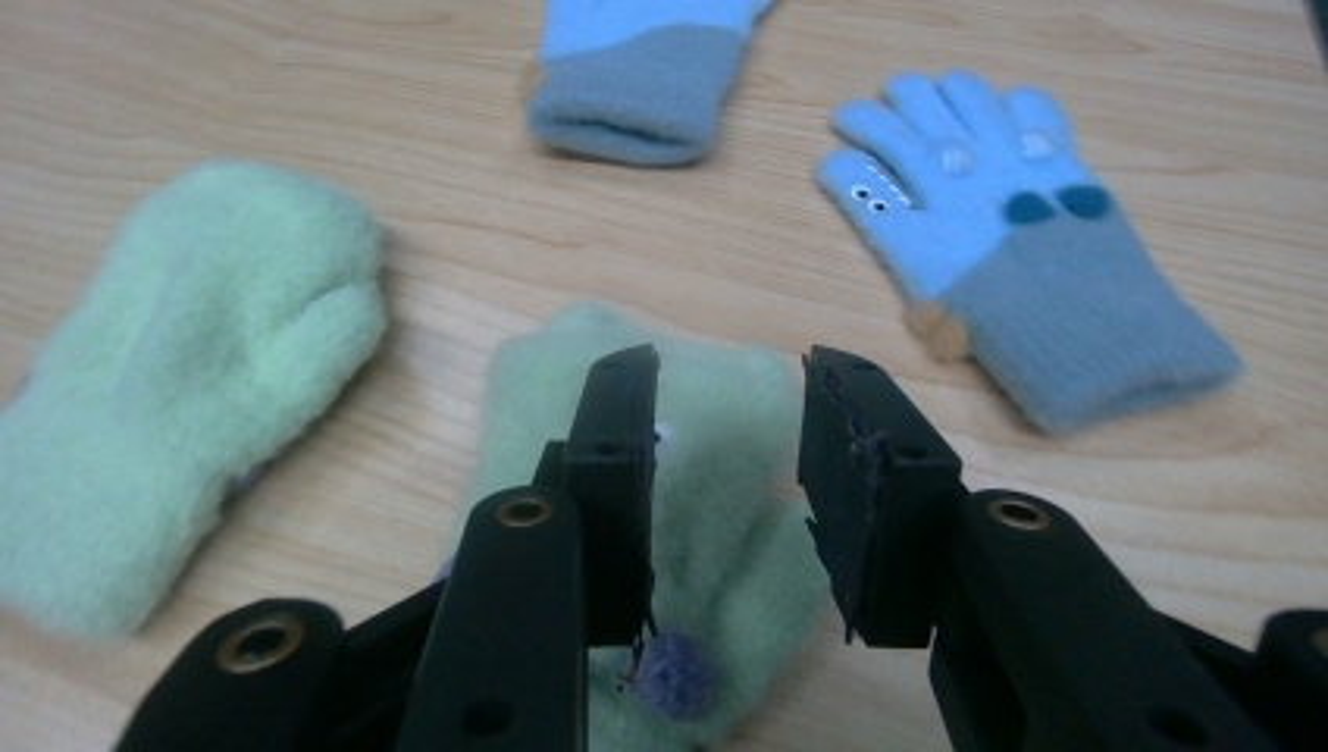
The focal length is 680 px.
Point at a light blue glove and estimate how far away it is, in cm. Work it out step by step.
Position in the image: (637, 54)
Edge pixels: (543, 83), (731, 83)
Size in the image = 731 − 543 = 188 px
Real size ≈ 5.9 cm
Distance from the camera = focal length × real size ÷ size in the image = 680 × 5.9 ÷ 188 = 21.3 cm
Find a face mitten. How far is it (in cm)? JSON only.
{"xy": [214, 339], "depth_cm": 15.0}
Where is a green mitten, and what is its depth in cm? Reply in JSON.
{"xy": [740, 574], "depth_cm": 12.8}
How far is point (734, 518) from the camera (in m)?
0.130
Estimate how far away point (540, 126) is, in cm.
20.2
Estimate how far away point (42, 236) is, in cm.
19.7
